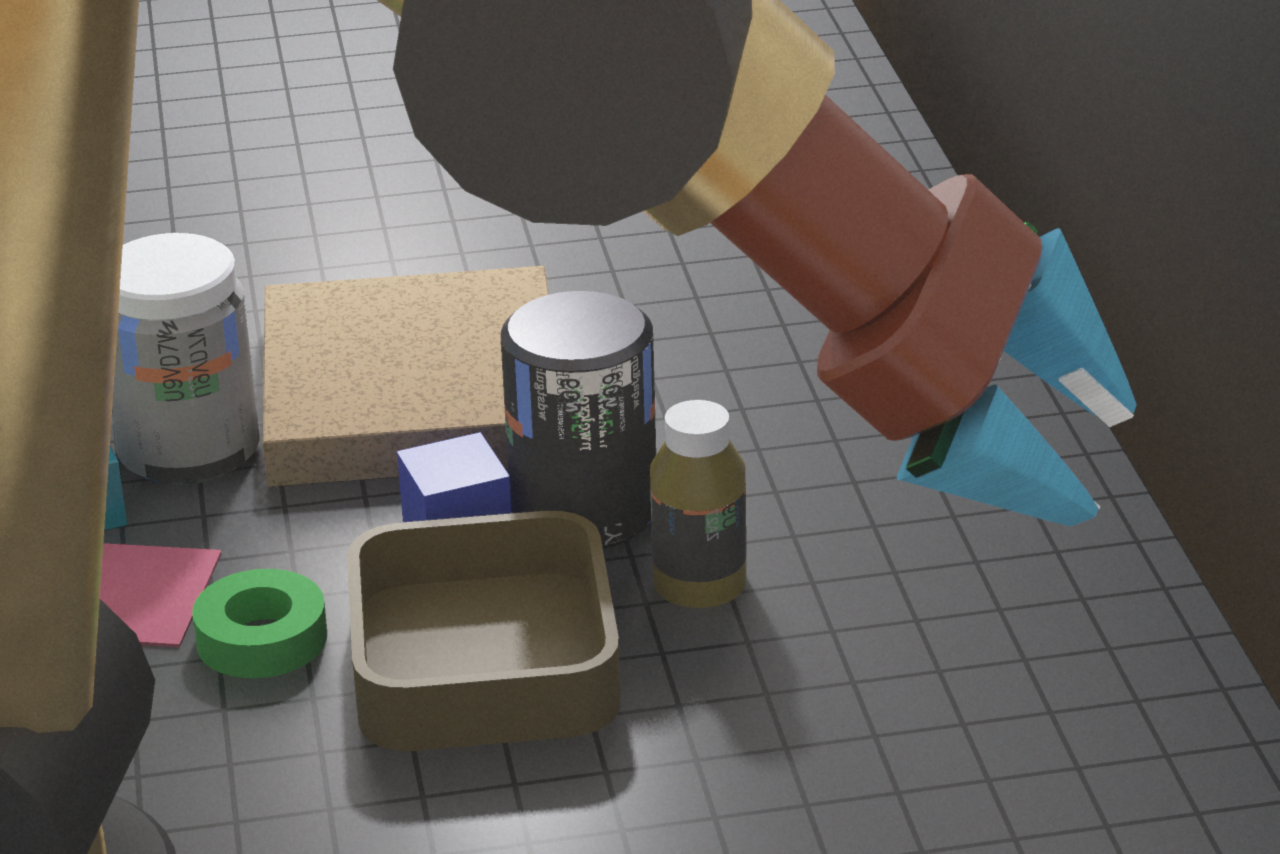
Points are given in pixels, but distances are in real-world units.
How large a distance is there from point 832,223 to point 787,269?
0.078 ft

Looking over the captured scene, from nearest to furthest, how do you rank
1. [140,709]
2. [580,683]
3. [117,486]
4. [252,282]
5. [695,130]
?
[695,130], [140,709], [580,683], [117,486], [252,282]

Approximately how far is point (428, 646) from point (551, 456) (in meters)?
0.112

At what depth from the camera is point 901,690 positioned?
1369mm

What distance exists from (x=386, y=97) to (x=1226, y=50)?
0.577 metres

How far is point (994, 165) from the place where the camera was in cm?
206.6

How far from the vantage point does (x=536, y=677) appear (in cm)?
132.6

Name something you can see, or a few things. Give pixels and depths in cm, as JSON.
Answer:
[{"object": "tray", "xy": [482, 631], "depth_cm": 141.1}]

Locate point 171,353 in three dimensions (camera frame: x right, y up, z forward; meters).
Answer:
(-0.233, 0.037, 1.483)

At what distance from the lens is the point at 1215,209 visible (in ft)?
5.353

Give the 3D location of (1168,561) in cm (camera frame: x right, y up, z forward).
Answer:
(25.7, -6.5, 145.1)

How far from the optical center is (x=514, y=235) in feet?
5.746

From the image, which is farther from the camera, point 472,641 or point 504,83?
point 472,641

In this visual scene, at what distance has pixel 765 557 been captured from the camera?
1463 mm

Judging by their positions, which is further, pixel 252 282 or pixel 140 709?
pixel 252 282

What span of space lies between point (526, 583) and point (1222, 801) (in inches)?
13.89

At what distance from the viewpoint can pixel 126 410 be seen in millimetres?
1511

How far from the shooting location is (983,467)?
98.0 cm
